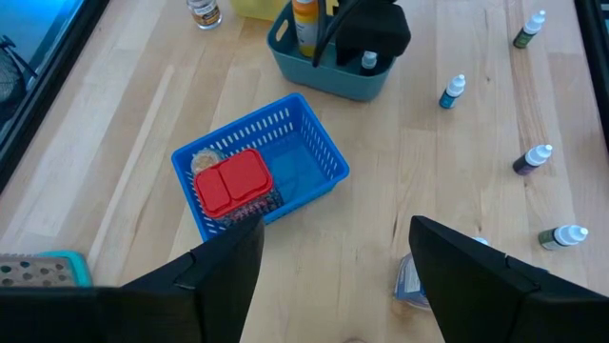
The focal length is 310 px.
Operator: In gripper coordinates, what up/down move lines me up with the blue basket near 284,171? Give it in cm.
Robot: It's 6.5 centimeters down.
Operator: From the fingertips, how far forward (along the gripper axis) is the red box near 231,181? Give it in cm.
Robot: Estimated 15.6 centimeters.
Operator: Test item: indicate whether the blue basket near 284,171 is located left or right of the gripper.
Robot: Left, that's it.
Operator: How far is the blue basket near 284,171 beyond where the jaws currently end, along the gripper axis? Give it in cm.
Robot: Around 24.4 centimeters forward.
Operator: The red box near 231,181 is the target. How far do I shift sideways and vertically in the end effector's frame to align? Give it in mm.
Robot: Move the gripper 77 millimeters to the left and 43 millimeters down.
